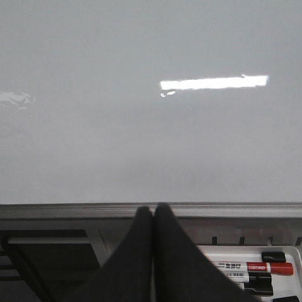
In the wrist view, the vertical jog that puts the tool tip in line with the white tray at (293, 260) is 244 millimeters down.
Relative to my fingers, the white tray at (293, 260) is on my right.
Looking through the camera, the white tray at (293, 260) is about 448 millimeters away.
